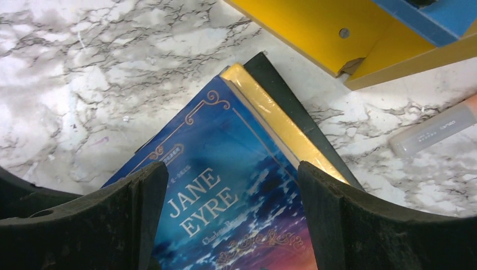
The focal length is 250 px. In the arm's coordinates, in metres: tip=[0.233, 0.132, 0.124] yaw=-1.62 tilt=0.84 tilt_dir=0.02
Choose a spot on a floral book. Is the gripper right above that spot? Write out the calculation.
Floral book: at (232, 227)
Where the gripper would land: (235, 162)
Error right in the image ~ -0.004 m
Error up in the image ~ -0.049 m
Image right, in the arm's axes = (cos(yaw), sin(yaw)) = (cos(-1.62), sin(-1.62)) = (-0.049, -0.999)
Image up, in the arm's axes = (-sin(yaw), cos(yaw)) = (0.999, -0.049)
Move = error right * image right + error up * image up = -0.004 * (-0.049, -0.999) + (-0.049) * (0.999, -0.049) = (-0.049, 0.006) m
New position = tip + move = (0.233, 0.132) + (-0.049, 0.006) = (0.184, 0.138) m
Length of the move = sqrt((-0.049)**2 + 0.006**2) = 0.049 m
Lined up (within 0.02 m)? 0.049 >= 0.02, so no
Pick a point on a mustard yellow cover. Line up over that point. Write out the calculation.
Mustard yellow cover: at (295, 140)
Where the gripper would land: (235, 162)
Error right in the image ~ 0.045 m
Error up in the image ~ 0.014 m
Image right, in the arm's axes = (cos(yaw), sin(yaw)) = (cos(-1.62), sin(-1.62)) = (-0.049, -0.999)
Image up, in the arm's axes = (-sin(yaw), cos(yaw)) = (0.999, -0.049)
Move = error right * image right + error up * image up = 0.045 * (-0.049, -0.999) + 0.014 * (0.999, -0.049) = (0.012, -0.046) m
New position = tip + move = (0.233, 0.132) + (0.012, -0.046) = (0.245, 0.086) m
Length of the move = sqrt(0.012**2 + (-0.046)**2) = 0.048 m
Lined up before moving (within 0.02 m)? 0.048 >= 0.02, so no
